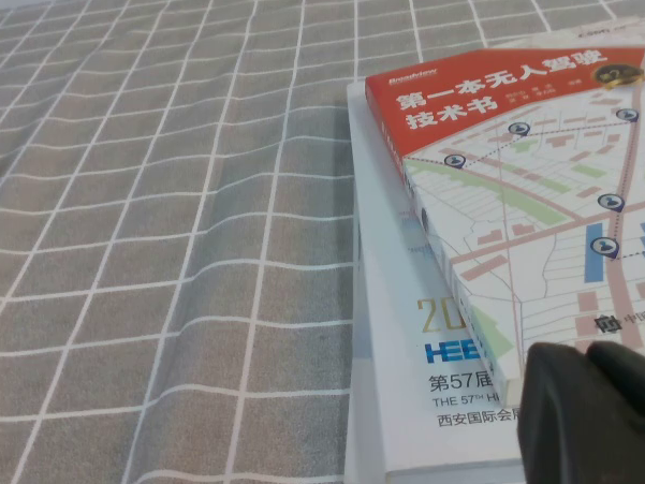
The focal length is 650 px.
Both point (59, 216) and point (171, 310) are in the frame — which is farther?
point (59, 216)

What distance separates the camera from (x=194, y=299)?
0.33 metres

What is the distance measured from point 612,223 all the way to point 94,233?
28.6cm

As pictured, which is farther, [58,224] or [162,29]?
[162,29]

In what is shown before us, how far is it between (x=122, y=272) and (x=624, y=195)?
257 mm

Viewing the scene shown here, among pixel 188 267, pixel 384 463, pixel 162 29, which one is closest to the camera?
pixel 384 463

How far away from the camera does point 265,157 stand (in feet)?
1.38

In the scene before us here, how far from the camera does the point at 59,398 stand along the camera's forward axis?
300 millimetres

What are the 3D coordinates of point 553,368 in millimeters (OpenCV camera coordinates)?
(36, 20, 101)

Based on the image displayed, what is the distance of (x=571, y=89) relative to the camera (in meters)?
0.36

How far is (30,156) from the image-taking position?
0.48 metres

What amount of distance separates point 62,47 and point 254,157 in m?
0.34

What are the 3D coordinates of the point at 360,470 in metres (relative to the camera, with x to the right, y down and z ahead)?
(0.014, 0.084, 0.238)

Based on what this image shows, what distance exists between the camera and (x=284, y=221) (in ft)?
1.20

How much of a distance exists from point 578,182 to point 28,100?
46.4 centimetres

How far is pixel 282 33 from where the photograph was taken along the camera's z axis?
1.880 feet

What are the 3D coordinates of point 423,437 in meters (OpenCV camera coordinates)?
(0.036, 0.069, 0.229)

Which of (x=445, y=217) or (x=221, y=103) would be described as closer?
(x=445, y=217)

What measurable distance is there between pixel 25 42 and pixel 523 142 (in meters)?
0.56

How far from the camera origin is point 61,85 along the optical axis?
22.67 inches

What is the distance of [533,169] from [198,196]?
0.20 meters

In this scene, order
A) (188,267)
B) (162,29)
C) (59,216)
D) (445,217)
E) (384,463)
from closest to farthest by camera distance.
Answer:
(384,463)
(445,217)
(188,267)
(59,216)
(162,29)

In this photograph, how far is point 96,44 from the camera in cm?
63.8
